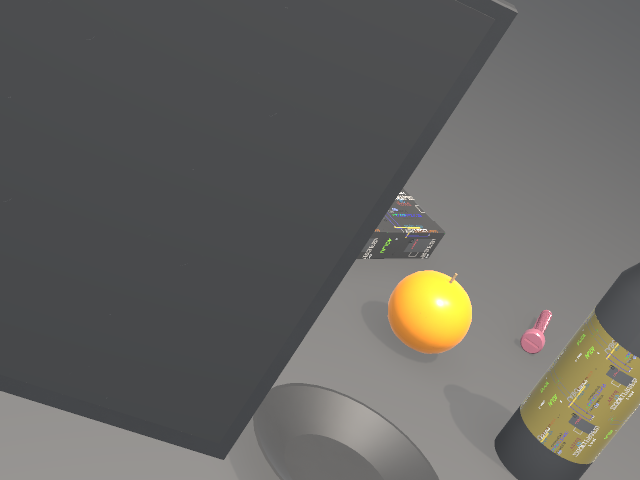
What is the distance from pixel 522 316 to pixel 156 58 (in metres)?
0.816

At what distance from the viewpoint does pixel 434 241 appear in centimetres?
144.8

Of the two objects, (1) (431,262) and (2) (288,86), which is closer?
(2) (288,86)

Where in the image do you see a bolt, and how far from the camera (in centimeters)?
[535, 335], 139.8 centimeters

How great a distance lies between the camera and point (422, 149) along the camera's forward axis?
779 mm

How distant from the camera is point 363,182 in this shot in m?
0.785

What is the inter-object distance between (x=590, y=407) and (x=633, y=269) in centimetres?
11.6

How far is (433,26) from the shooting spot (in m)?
0.739

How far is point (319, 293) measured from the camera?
0.822 m

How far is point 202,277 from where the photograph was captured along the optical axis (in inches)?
31.61

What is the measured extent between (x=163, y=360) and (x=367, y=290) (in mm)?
527

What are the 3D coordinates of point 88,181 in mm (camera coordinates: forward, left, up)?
(758, 120, 30)

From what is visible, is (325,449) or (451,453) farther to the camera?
(451,453)

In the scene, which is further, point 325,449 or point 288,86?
point 325,449

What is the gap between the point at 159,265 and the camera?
794mm

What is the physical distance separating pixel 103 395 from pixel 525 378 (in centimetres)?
61.3

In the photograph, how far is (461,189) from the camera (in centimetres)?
166.4

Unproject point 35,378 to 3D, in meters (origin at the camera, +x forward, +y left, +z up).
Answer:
(0.824, 0.161, -0.078)
